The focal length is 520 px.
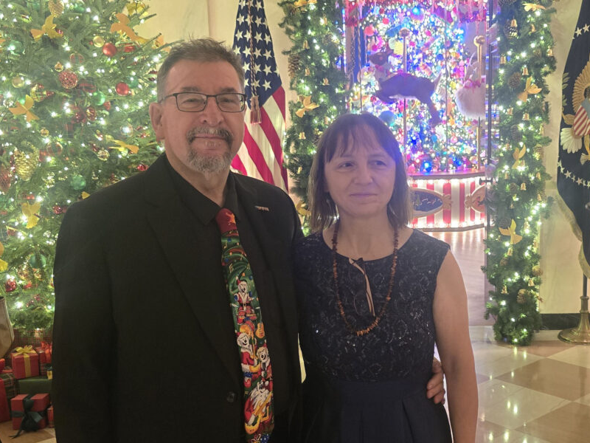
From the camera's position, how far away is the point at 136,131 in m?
3.90

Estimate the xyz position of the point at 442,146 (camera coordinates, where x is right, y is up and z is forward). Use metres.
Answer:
(2.83, 1.44, 10.05)

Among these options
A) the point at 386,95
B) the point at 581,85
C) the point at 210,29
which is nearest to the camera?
the point at 581,85

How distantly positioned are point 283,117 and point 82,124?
97.1 inches

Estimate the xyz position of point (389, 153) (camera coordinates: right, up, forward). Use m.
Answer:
(0.33, 0.23, 1.81)

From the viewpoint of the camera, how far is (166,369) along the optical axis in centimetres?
146

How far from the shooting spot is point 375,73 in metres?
9.34

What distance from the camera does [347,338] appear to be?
1737mm

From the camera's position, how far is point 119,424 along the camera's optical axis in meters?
1.48

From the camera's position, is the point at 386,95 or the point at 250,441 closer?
the point at 250,441

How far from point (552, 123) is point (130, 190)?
4943 millimetres

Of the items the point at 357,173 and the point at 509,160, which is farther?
the point at 509,160

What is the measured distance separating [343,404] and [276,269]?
50 cm

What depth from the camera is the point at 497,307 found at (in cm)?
531

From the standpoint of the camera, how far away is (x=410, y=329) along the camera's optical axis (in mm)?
1730

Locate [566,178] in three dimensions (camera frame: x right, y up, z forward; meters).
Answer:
(2.59, 0.41, 5.02)

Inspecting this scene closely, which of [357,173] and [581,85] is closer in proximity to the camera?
[357,173]

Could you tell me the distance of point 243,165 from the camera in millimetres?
5682

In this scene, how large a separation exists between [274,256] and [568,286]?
4.74 metres

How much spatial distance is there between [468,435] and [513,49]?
430 centimetres

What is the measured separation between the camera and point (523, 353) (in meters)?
4.97

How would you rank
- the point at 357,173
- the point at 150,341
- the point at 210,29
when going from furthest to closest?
the point at 210,29 → the point at 357,173 → the point at 150,341

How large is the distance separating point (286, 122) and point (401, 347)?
175 inches
